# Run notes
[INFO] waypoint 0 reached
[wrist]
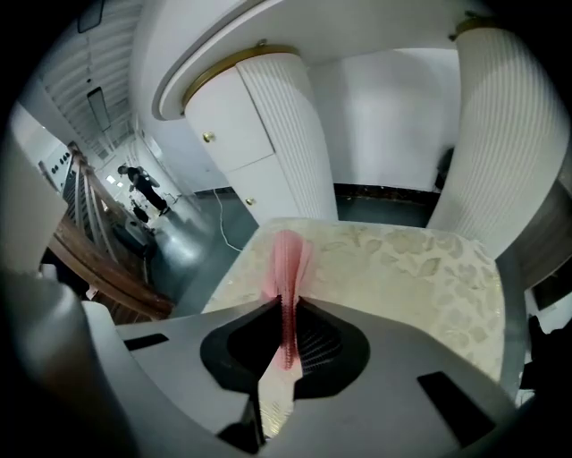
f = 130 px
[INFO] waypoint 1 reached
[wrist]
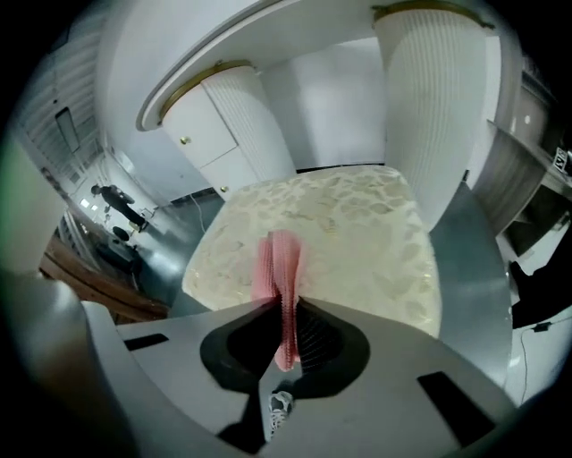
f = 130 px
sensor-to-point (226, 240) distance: 18.8 cm
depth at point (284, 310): 9.6 cm
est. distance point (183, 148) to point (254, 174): 27.3 cm
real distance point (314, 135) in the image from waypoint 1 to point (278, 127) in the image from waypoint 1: 30.9 cm
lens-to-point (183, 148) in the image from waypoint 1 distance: 35.5 cm
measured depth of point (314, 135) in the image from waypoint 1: 68.0 cm
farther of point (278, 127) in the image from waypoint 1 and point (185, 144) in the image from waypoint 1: point (278, 127) in the image from waypoint 1
